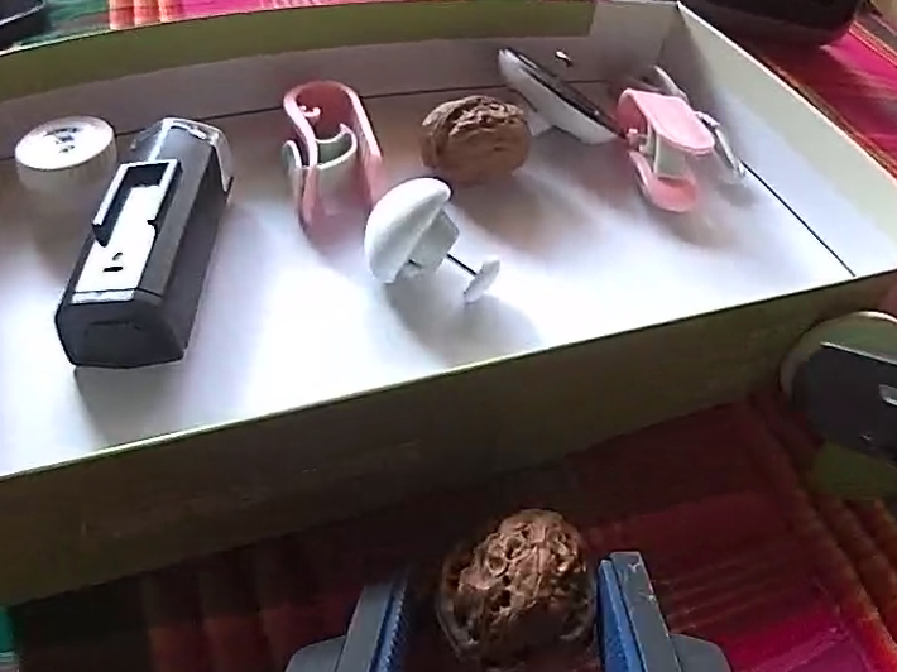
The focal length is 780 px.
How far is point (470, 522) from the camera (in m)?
0.15
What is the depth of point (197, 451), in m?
0.11
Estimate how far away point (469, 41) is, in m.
0.24
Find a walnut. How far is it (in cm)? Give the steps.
Location: (473, 140)
Edges: (421, 148), (529, 130)
Apparent size = sqrt((529 - 421)**2 + (148 - 130)**2) = 109 px
Physical size ~ 2.9 cm
Depth = focal length * physical size / apparent size = 780 * 2.9 / 109 = 20.8 cm
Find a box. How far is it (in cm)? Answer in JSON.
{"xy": [591, 301], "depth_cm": 19.3}
